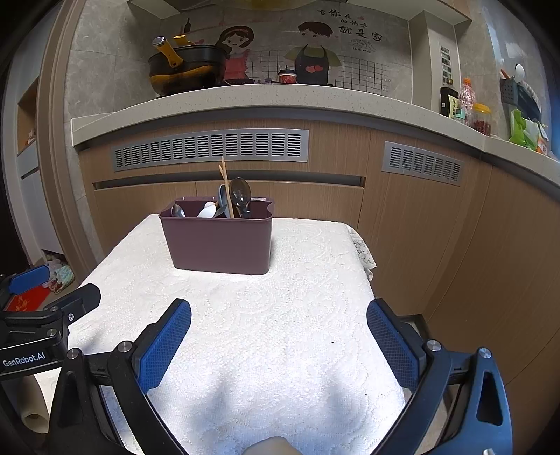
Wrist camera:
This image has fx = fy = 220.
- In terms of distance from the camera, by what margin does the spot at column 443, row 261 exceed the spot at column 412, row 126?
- 18.4 centimetres.
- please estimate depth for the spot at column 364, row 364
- 21.1 centimetres.
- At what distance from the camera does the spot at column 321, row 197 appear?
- 52.8 centimetres.
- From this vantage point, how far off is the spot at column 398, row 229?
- 55.5 centimetres.
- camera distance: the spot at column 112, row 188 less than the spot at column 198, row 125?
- No.
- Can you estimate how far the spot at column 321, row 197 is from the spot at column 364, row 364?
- 40.6 centimetres.
